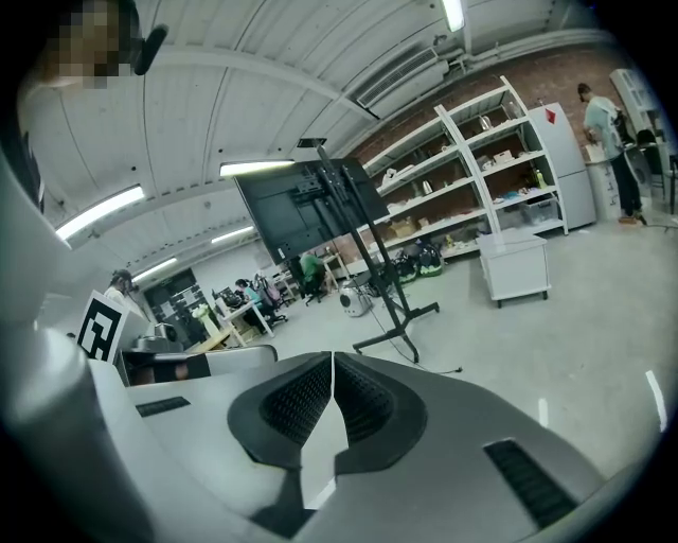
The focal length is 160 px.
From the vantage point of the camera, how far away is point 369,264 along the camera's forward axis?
114.8cm

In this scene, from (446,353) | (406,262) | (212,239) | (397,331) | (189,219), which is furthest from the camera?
(212,239)

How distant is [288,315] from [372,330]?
8.183 feet

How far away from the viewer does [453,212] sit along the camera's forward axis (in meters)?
2.258

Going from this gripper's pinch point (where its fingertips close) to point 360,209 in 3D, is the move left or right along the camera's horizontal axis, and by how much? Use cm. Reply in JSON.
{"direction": "right", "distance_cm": 21.9}

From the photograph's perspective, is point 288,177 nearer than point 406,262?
Yes

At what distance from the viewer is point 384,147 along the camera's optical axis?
2462 millimetres

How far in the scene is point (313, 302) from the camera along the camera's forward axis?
3.669m

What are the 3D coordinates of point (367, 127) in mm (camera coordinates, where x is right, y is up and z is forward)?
(594, 2658, 2386)

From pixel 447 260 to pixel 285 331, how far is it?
9.807 feet

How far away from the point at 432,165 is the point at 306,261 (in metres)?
2.982

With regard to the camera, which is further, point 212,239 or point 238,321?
point 212,239

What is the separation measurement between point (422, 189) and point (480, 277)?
5.813 feet

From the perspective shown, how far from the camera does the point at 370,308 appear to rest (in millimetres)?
2116

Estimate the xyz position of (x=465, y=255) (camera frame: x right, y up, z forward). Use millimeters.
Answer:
(2028, 246, 2101)

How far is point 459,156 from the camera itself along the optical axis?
70.96 inches

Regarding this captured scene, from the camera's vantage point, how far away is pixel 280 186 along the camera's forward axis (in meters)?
1.017

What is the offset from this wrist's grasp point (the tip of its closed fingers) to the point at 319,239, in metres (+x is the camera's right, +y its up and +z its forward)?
(-0.098, 0.264, 0.949)

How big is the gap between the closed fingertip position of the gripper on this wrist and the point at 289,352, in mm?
2156

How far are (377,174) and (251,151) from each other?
2.244 m

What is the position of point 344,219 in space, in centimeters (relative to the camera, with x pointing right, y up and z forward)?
(6.8, 36.5, 110.1)

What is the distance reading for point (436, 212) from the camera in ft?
8.001

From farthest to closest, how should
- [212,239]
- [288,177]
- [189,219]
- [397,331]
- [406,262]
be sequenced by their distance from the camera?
[212,239]
[189,219]
[406,262]
[397,331]
[288,177]

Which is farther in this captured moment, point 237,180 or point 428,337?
point 428,337

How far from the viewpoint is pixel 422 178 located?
2.338 m

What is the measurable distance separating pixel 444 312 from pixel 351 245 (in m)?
2.811

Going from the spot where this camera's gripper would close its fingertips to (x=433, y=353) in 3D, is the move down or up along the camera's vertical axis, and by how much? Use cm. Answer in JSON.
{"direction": "down", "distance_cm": 52.9}
